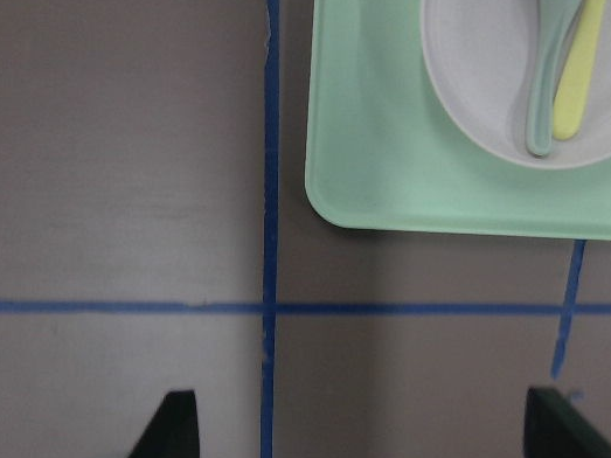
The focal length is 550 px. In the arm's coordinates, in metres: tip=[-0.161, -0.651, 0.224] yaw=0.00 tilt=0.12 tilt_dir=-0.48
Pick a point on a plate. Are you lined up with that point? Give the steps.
Plate: at (478, 28)
Where the gripper would land: (307, 229)
Gap right in the image ≈ 0.113 m
Gap up in the image ≈ 0.133 m
Image right, in the arm's axes = (cos(yaw), sin(yaw)) = (cos(0.00), sin(0.00)) = (1.000, 0.000)
Image up, in the arm's axes = (-sin(yaw), cos(yaw)) = (0.000, 1.000)
Move = gap right · image right + gap up · image up = 0.113 · (1.000, 0.000) + 0.133 · (0.000, 1.000) = (0.113, 0.133) m
New position = tip + move = (-0.161, -0.651) + (0.113, 0.133) = (-0.048, -0.518) m
Length of the move = √(0.113² + 0.133²) = 0.175 m
Lined up (within 0.02 m)? 0.175 ≥ 0.02, so no
